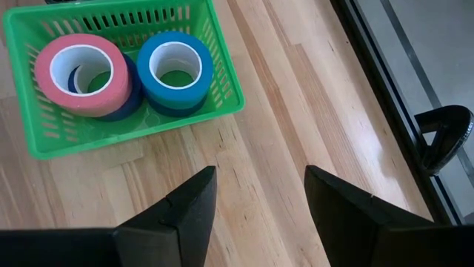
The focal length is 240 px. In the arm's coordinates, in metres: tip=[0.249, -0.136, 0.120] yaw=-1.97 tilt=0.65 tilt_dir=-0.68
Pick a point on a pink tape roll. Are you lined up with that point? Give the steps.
Pink tape roll: pixel (79, 49)
Spot straight below the gripper: (223, 187)
Offset right in the image ~ -0.121 m
Offset up in the image ~ 0.099 m
Image right, in the arm's axes = (cos(yaw), sin(yaw)) = (cos(-1.97), sin(-1.97)) = (-0.389, -0.921)
Image up, in the arm's axes = (-sin(yaw), cos(yaw)) = (0.921, -0.389)
Move = offset right * image right + offset up * image up = -0.121 * (-0.389, -0.921) + 0.099 * (0.921, -0.389) = (0.138, 0.073) m
Goal = tip + move = (0.249, -0.136) + (0.138, 0.073) = (0.387, -0.063) m
Length of the move = sqrt(0.138**2 + 0.073**2) = 0.156 m
Lined up (within 0.02 m)? 0.156 >= 0.02, so no
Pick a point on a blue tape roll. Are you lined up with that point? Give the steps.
Blue tape roll: pixel (173, 51)
Spot straight below the gripper: (223, 187)
Offset right in the image ~ -0.053 m
Offset up in the image ~ 0.110 m
Image right, in the arm's axes = (cos(yaw), sin(yaw)) = (cos(-1.97), sin(-1.97)) = (-0.389, -0.921)
Image up, in the arm's axes = (-sin(yaw), cos(yaw)) = (0.921, -0.389)
Move = offset right * image right + offset up * image up = -0.053 * (-0.389, -0.921) + 0.110 * (0.921, -0.389) = (0.122, 0.006) m
Goal = tip + move = (0.249, -0.136) + (0.122, 0.006) = (0.371, -0.130) m
Length of the move = sqrt(0.122**2 + 0.006**2) = 0.122 m
Lined up (within 0.02 m)? 0.122 >= 0.02, so no
